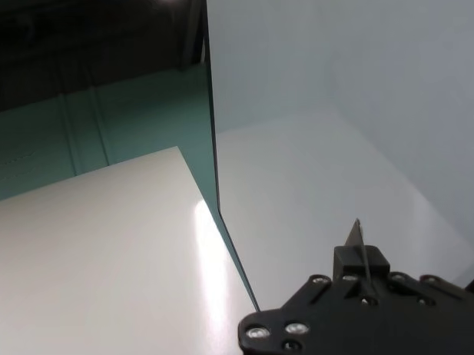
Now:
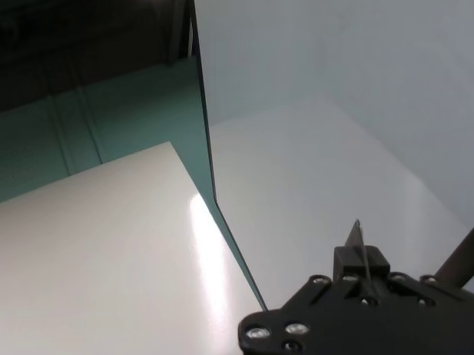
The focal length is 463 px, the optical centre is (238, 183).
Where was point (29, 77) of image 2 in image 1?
[42, 75]
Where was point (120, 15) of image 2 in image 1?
[136, 19]
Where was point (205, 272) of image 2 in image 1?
[205, 279]
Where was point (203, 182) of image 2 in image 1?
[208, 189]
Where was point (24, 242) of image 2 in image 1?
[27, 239]
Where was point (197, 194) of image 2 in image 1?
[201, 201]
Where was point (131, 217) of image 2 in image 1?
[135, 220]
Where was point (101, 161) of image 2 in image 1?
[108, 163]
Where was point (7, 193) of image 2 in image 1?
[13, 189]
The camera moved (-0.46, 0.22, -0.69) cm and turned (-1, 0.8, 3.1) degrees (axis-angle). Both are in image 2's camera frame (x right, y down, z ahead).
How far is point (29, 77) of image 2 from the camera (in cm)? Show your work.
Same point in image 1: (42, 75)
Lens distortion: small
Without the rotation = (42, 75) rotated by (1, -0.8, -3.1) degrees = (28, 77)
Disparity in x = 28 - 29 = -1 px, too small to triangulate
Estimated depth: about 215.8 cm
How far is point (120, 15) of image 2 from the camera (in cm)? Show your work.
Same point in image 1: (136, 19)
Lens distortion: small
Without the rotation = (136, 19) rotated by (1, -0.8, -3.1) degrees = (120, 15)
Disparity in x = 120 - 120 = 0 px, too small to triangulate
Estimated depth: about 222.8 cm
